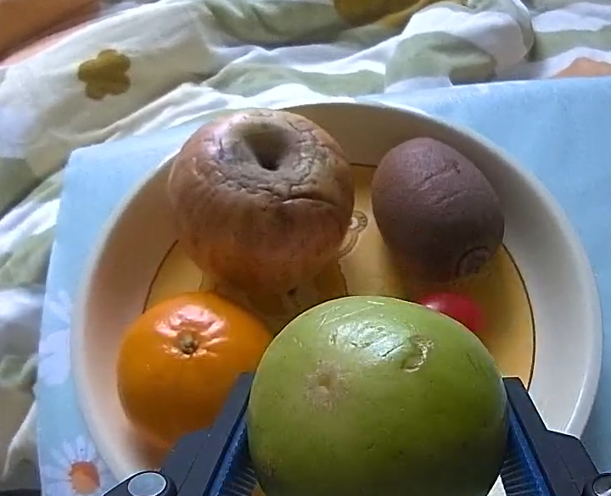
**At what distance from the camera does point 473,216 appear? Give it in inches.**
roughly 7.5 in

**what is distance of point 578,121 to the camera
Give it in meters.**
roughly 0.268 m

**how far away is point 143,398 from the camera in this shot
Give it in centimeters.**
roughly 15.2 cm

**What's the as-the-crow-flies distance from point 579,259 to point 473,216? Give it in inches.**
roughly 1.8 in

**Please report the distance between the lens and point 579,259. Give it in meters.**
roughly 0.180 m

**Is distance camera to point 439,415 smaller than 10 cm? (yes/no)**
yes

